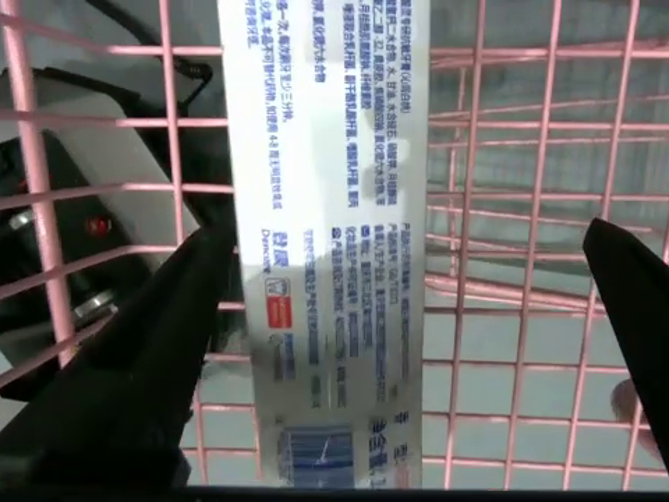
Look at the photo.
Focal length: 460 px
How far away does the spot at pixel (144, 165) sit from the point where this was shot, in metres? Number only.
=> 0.576
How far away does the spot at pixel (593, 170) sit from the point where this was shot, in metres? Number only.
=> 0.689
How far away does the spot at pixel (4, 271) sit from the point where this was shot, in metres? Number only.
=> 0.677
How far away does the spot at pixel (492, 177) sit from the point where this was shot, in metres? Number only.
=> 0.719
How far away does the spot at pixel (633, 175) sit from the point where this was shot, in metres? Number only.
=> 0.691
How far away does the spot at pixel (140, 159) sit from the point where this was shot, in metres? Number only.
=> 0.575
